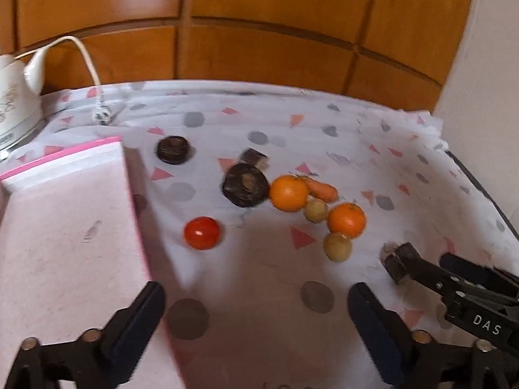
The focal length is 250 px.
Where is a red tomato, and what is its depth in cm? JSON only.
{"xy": [202, 231], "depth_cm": 19.6}
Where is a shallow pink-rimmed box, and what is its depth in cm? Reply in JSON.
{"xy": [56, 257], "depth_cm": 16.4}
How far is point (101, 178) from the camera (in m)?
0.24
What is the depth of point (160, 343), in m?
0.14
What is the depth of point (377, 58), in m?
0.47
